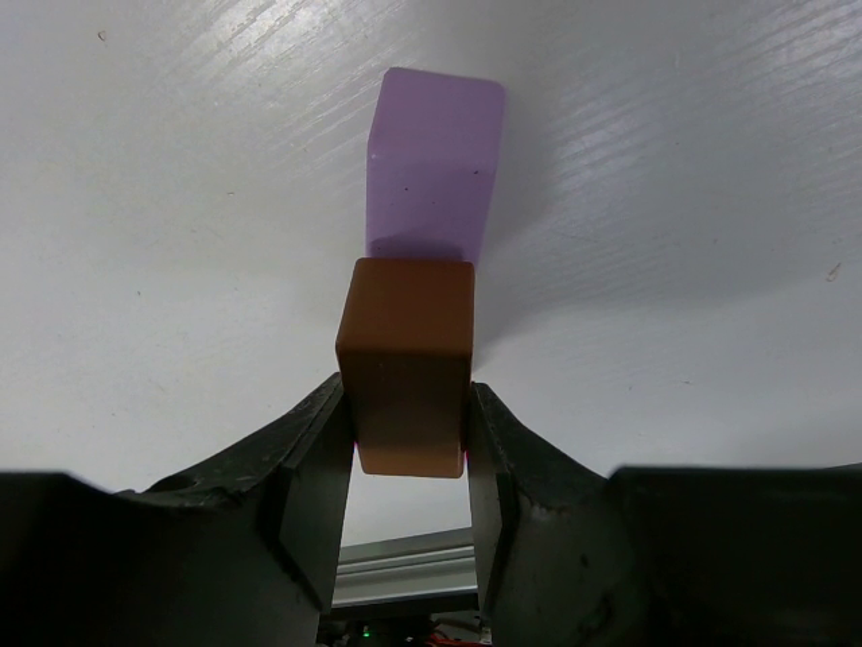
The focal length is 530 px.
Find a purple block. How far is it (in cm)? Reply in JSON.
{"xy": [438, 121], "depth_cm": 12.2}
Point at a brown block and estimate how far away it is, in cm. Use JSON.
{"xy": [406, 333], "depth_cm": 11.4}
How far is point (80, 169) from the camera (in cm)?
15.8
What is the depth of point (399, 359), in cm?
11.4
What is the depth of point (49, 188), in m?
0.164
